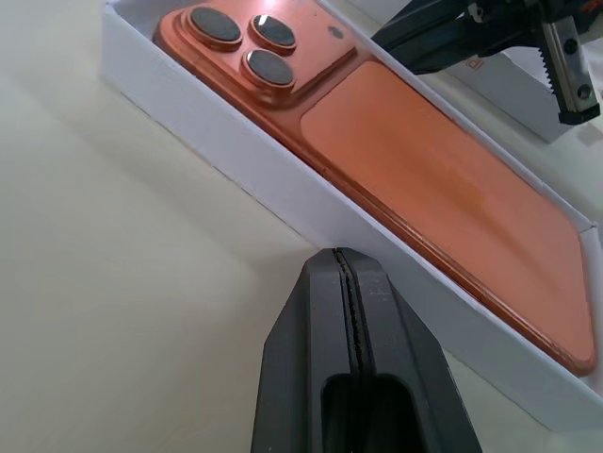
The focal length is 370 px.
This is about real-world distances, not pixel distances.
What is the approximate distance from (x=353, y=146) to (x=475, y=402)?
0.078m

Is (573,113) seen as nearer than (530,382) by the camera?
No

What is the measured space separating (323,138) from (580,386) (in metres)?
0.090

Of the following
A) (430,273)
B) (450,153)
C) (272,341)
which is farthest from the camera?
(450,153)

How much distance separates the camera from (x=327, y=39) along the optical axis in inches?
5.08

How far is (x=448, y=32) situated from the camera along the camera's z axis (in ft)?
0.498

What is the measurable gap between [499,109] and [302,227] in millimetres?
197

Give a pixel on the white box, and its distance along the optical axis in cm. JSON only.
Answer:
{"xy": [272, 183], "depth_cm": 10.0}

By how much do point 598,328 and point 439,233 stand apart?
59 mm

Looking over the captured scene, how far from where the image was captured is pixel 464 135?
0.460 feet

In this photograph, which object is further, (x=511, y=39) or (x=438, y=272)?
(x=511, y=39)

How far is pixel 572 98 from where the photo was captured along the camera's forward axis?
150 millimetres

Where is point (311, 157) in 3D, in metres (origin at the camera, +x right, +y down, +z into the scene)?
(0.002, -0.018, 0.095)

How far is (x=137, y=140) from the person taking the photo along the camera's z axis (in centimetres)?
10.4

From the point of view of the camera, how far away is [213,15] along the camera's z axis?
10.2 cm

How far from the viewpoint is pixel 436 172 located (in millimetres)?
117

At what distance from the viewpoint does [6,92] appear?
0.096 metres

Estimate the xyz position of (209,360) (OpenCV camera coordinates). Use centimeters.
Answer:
(-2.0, 2.9, 8.1)
